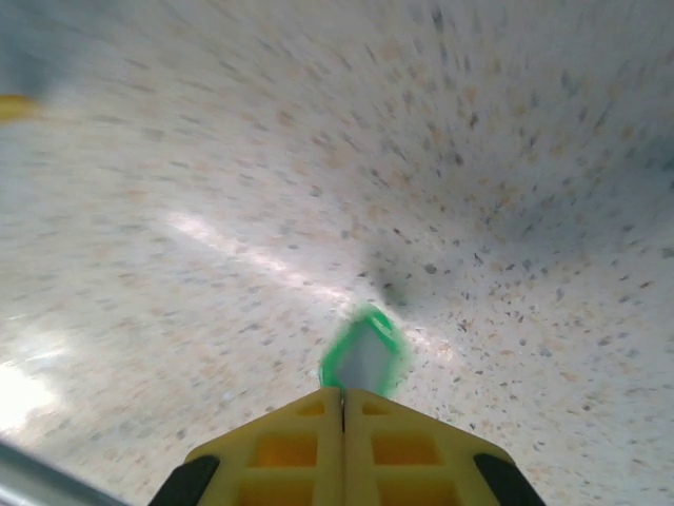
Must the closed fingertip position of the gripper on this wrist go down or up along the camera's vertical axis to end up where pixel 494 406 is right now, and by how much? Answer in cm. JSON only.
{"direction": "down", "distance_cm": 2.1}

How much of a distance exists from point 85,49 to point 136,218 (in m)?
0.057

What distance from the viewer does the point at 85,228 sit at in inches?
6.19

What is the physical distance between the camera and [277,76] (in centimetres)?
12.6

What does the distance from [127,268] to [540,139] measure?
0.498 feet

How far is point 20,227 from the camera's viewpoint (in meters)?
0.163

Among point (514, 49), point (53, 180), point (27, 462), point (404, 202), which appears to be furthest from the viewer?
point (27, 462)

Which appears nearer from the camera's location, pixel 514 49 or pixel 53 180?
pixel 514 49

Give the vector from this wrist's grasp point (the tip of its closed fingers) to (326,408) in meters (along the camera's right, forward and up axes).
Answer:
(-0.004, -0.013, 0.005)

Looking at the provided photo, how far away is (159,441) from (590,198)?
202 millimetres

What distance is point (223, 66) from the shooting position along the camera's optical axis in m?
0.127

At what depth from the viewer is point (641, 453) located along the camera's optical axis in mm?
148

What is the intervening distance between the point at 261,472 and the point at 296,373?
0.105 m

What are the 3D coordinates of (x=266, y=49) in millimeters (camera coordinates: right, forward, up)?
(-22, 123, 63)

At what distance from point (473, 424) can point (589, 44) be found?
0.130 metres

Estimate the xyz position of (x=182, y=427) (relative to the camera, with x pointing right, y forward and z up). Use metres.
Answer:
(-0.071, 0.185, -0.077)

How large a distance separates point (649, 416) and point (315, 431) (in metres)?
0.136

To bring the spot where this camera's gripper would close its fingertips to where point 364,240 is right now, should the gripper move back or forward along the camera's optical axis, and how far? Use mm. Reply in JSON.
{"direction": "forward", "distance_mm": 46}

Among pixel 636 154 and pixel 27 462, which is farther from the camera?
pixel 27 462

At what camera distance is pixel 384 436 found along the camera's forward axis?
71 millimetres

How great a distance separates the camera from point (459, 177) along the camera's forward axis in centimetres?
12.6

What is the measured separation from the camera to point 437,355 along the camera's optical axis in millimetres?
149

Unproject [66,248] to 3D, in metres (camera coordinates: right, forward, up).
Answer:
(-0.108, 0.162, 0.004)

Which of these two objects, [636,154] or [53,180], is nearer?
[636,154]

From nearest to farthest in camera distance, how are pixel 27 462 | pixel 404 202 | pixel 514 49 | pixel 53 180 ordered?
pixel 514 49
pixel 404 202
pixel 53 180
pixel 27 462

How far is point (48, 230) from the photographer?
0.527 ft

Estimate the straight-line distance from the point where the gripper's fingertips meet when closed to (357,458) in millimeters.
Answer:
31
